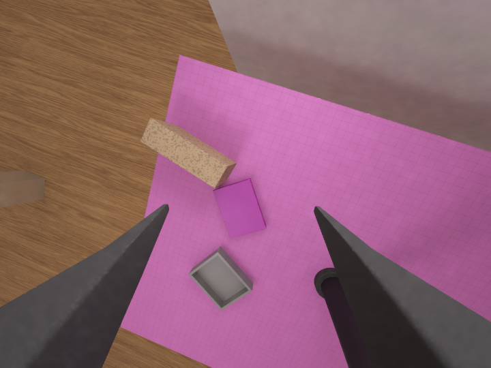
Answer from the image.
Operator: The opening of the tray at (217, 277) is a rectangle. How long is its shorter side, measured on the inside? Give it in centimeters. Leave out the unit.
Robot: 10.9
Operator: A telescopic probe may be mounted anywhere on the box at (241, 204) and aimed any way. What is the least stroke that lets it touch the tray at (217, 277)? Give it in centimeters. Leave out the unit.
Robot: 5.2
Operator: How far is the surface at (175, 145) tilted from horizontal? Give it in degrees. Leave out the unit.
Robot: 0
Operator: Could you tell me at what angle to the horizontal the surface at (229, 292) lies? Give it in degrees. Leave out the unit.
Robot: 1
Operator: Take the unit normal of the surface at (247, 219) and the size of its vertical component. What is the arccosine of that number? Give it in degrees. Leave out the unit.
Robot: 0
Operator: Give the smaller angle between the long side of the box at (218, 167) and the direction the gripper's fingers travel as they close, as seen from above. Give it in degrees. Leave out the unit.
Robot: 30
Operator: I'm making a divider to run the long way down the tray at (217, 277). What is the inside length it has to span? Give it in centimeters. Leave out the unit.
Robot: 13.5
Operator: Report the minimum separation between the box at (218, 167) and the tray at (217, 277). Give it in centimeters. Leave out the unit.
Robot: 20.1
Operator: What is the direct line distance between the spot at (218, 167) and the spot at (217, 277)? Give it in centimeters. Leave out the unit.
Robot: 36.1
